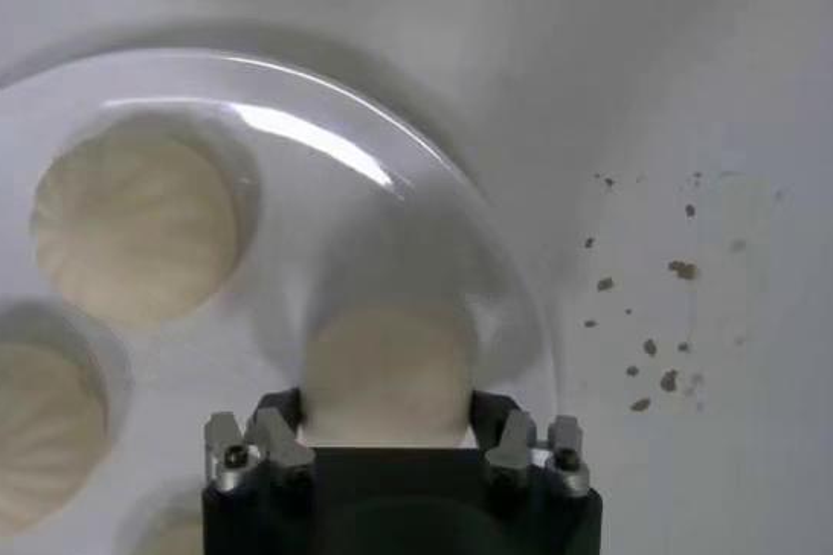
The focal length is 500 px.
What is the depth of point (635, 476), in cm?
25.0
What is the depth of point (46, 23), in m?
0.222
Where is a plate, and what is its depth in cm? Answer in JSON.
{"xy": [374, 230], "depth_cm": 22.2}
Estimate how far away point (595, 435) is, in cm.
24.7
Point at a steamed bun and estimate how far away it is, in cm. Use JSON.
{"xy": [133, 223], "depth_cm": 19.5}
